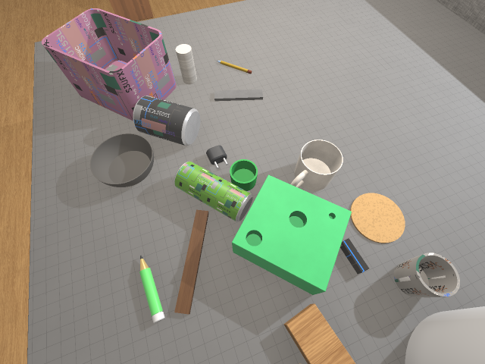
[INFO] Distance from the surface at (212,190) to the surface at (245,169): 3.8 inches
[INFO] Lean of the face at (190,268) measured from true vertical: 90 degrees
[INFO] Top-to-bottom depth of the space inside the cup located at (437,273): 2.1 inches
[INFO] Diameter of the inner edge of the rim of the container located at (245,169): 1.7 inches
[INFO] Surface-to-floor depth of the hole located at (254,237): 0.8 inches
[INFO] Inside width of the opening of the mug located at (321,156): 2.7 inches
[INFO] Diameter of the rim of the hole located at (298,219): 1.0 inches
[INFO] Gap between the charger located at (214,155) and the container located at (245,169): 0.7 inches
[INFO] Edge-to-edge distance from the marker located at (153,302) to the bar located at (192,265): 0.6 inches
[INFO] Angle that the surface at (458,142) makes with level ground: 0 degrees
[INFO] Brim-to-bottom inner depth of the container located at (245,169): 1.1 inches
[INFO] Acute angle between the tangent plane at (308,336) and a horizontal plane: 0 degrees
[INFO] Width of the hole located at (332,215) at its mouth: 0.4 inches
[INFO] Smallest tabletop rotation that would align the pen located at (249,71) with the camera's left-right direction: 27 degrees
